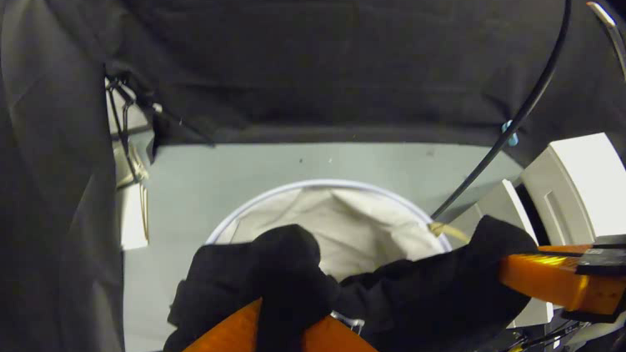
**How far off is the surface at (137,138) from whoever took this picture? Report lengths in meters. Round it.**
0.91 m.

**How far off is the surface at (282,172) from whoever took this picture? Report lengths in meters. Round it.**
0.95 m.

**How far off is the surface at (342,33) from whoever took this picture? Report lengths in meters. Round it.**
0.69 m.

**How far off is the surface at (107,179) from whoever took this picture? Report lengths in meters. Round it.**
0.69 m.

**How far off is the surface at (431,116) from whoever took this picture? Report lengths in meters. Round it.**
0.97 m.

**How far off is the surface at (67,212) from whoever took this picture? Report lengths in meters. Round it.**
0.51 m.

